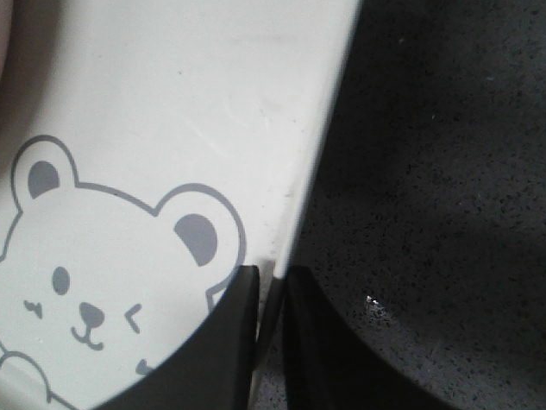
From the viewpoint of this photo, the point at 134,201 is 6.1 in away.
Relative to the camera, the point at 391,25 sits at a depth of 8.3 in.
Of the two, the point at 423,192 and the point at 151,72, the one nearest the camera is the point at 151,72.
